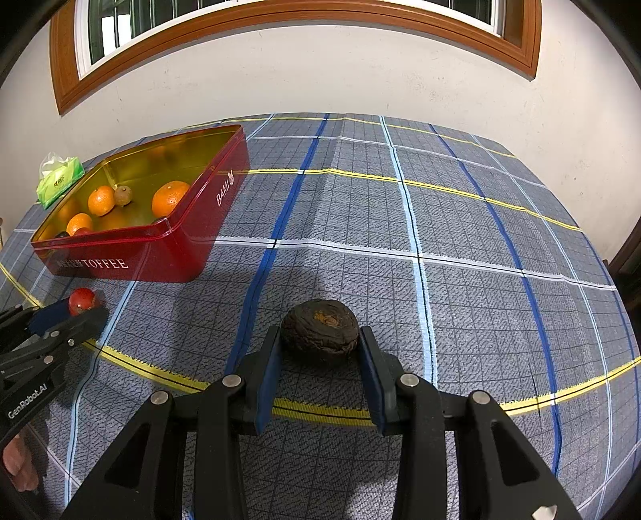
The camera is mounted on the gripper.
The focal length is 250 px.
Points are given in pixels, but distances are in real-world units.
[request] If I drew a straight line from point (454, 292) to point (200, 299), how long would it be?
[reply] 6.6 in
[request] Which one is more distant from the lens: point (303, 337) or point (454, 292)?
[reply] point (454, 292)
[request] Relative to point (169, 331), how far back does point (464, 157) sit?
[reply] 6.9 in
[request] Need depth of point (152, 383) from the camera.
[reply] 4.2 in
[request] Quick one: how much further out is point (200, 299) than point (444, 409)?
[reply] 3.2 in
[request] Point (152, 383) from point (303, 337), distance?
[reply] 3.8 in
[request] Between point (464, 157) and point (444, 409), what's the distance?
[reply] 14.8 in
